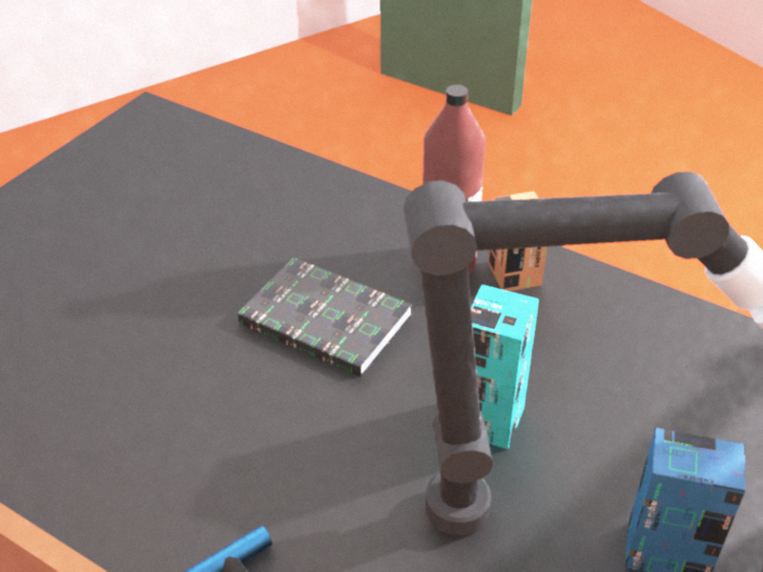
the book located at (325, 316) camera depth ... 144.5 cm.
camera-to-box located at (503, 357) distance ... 118.1 cm.
Euclidean distance the book located at (325, 316) to the box located at (503, 357) ... 35.0 cm.
depth at the spot at pixel (676, 532) ... 109.3 cm.
distance camera to the spot at pixel (706, 563) ... 111.8 cm.
dist the spot at pixel (706, 563) to the spot at pixel (105, 34) ... 296.8 cm.
the spot at pixel (672, 497) or the spot at pixel (105, 34) nearer camera ... The spot at pixel (672, 497).
Distance (the spot at pixel (676, 532), the spot at pixel (508, 190)) ... 219.4 cm.
